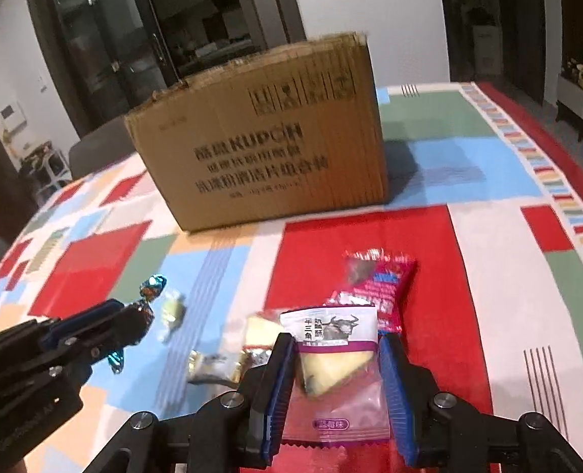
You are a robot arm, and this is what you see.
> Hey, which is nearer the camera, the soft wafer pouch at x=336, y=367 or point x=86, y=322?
The soft wafer pouch at x=336, y=367.
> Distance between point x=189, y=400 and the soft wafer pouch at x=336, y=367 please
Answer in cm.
14.6 centimetres.
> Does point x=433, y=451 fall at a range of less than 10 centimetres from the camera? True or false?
True.
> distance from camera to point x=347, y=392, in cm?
10.3 centimetres.
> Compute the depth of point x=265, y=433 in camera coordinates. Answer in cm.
6.8 centimetres.
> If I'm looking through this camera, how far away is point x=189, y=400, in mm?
197 millimetres.
